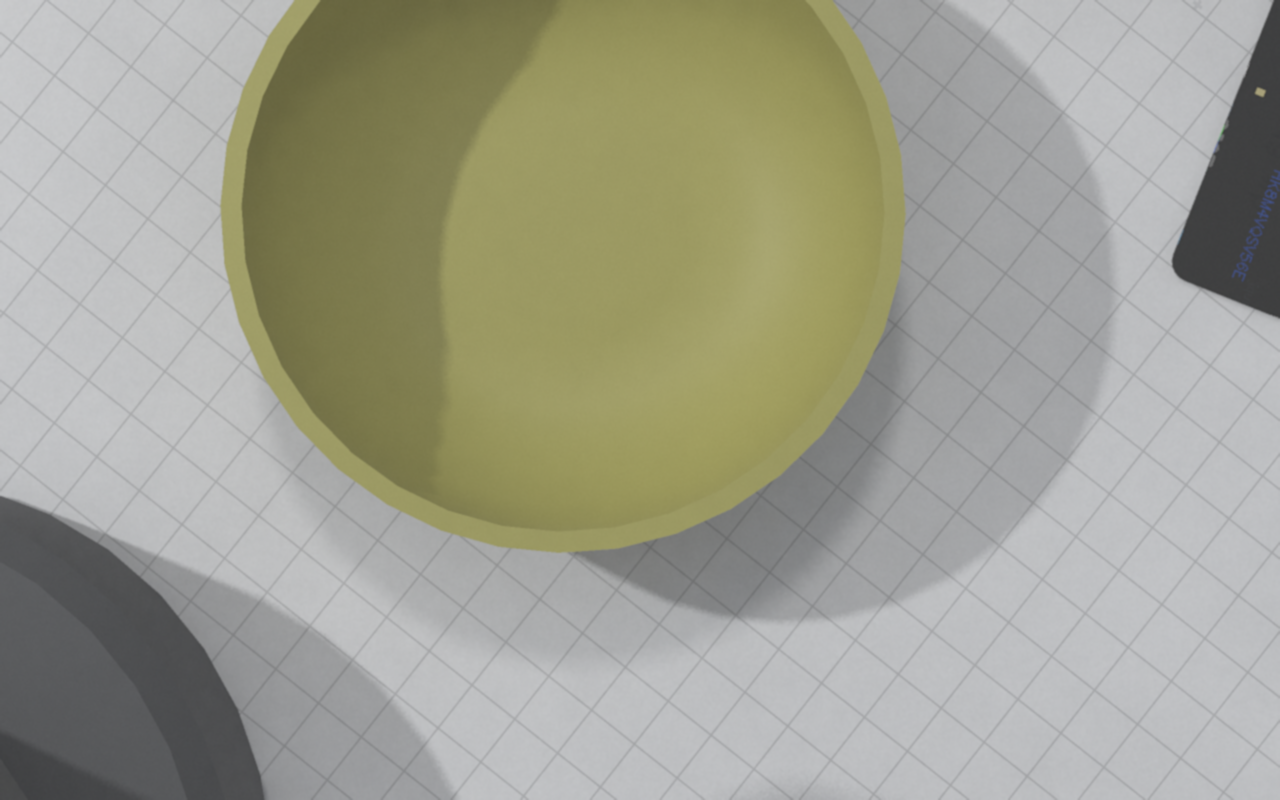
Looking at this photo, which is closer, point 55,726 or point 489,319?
point 55,726

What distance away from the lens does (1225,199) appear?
1.099ft

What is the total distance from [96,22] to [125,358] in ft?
0.171

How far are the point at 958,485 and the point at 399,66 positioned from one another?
0.106 m

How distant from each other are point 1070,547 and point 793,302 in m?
0.058

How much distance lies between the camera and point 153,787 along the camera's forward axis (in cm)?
29.9

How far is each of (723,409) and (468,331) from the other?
0.134ft

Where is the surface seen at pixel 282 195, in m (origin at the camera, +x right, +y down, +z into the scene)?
(-0.052, -0.030, 0.319)

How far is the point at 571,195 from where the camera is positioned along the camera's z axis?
1.089 feet

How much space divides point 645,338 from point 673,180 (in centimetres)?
2.4

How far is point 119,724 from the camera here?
0.299 meters

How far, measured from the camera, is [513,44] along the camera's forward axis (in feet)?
1.086

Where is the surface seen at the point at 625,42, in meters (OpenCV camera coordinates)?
(-0.002, -0.054, 0.331)

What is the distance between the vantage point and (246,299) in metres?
0.307

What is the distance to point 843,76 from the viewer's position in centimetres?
31.2

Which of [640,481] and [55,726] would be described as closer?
[55,726]

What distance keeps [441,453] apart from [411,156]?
0.152 feet

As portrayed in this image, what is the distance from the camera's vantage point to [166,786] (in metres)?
0.299

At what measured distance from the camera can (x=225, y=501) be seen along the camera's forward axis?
335mm

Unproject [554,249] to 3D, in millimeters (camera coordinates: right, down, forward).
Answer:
(-13, -23, 332)
